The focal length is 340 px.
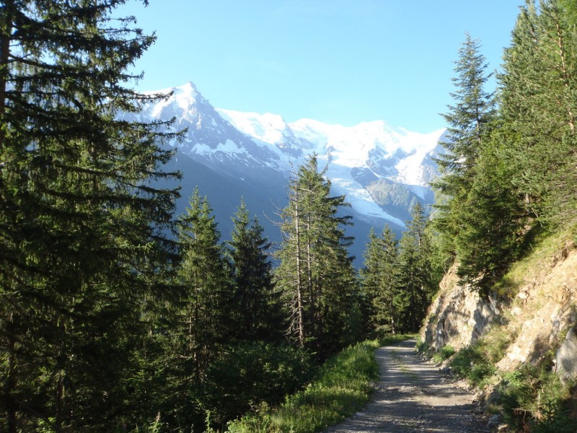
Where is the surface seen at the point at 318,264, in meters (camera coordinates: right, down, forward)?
(2.17, 3.48, 24.80)

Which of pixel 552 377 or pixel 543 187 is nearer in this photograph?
pixel 552 377

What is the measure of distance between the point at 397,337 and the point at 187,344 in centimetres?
2140

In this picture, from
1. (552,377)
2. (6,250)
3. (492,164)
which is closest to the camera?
(6,250)

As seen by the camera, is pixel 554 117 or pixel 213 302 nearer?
pixel 554 117

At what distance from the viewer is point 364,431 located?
316 inches

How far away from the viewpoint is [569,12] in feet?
44.7

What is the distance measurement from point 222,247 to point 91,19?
776 inches

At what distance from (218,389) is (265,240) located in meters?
17.4

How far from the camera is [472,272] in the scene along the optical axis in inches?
580

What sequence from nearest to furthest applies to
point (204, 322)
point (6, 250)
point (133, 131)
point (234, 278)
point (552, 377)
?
point (6, 250)
point (552, 377)
point (133, 131)
point (204, 322)
point (234, 278)

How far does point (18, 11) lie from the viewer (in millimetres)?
6469

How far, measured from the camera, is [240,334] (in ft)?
91.3

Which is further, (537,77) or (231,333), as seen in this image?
(231,333)

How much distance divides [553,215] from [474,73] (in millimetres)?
17442

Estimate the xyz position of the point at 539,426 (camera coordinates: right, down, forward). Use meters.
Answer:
(4.65, 3.89, 6.32)

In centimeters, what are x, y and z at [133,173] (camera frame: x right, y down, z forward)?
(-563, -156, 1242)

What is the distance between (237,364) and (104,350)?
707 cm

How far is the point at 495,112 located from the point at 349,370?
21241 mm

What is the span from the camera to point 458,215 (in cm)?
1566

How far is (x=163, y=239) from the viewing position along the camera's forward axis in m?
12.3

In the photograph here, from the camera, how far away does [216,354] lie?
2436 centimetres

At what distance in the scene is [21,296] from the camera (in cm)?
650
